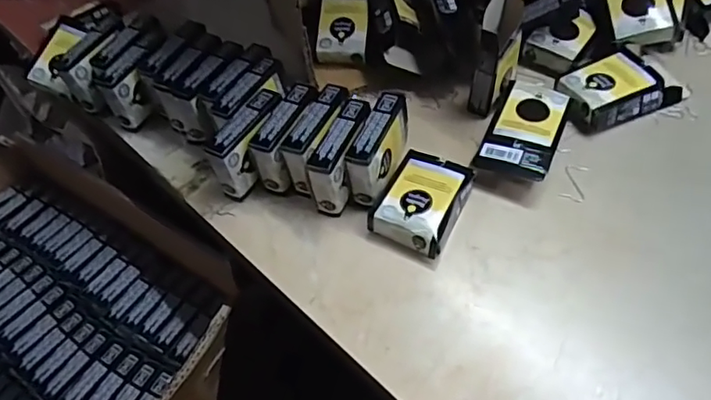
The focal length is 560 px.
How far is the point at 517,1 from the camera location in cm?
44.0

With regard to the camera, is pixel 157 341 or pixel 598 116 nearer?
pixel 598 116

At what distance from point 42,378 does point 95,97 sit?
250mm

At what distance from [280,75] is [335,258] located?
162 millimetres

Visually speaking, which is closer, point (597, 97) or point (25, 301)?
point (597, 97)

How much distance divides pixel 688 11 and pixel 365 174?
14.06 inches

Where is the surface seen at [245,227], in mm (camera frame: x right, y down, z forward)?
(-84, 21, 428)

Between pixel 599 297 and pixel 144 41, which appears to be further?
pixel 144 41

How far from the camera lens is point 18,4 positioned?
67.2cm

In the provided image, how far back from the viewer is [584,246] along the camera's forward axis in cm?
39.4

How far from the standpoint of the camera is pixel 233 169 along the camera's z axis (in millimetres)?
417

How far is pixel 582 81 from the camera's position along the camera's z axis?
0.462m

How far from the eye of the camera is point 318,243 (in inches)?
16.37

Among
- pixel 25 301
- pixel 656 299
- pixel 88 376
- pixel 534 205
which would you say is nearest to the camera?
pixel 656 299

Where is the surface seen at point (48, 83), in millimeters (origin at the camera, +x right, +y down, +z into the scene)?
(-282, -107, 513)

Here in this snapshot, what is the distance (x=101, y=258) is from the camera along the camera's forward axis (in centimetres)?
55.9

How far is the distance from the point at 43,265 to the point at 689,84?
0.626m

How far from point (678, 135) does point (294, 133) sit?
306 millimetres

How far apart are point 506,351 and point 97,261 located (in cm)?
40.9

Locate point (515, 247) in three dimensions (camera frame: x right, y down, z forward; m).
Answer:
(0.114, 0.034, 0.400)

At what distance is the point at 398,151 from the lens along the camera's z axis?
436 mm

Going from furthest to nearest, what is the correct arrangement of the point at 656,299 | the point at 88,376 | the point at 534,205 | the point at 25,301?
the point at 25,301
the point at 88,376
the point at 534,205
the point at 656,299

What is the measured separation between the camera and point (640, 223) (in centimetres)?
40.0
